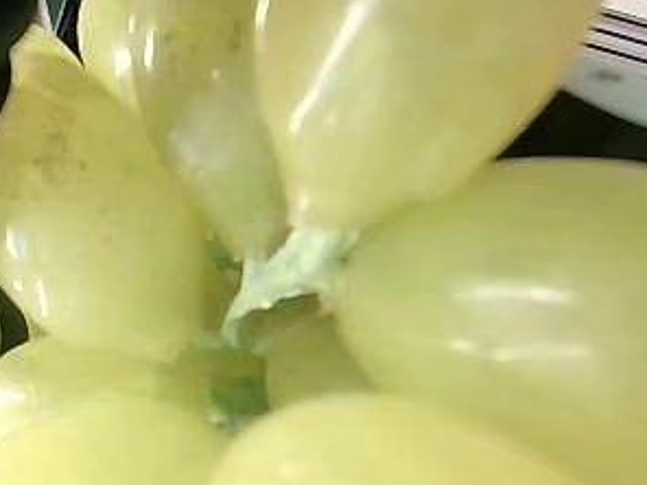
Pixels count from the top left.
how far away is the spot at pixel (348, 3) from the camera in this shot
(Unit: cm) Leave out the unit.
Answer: 6.7
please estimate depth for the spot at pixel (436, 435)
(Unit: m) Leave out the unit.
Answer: 0.067
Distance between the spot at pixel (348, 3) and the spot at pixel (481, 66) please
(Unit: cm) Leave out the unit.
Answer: 1.5
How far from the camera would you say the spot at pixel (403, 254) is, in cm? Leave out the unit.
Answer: 7.5
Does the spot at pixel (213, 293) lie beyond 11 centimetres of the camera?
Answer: No
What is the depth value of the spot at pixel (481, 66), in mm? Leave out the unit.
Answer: 72
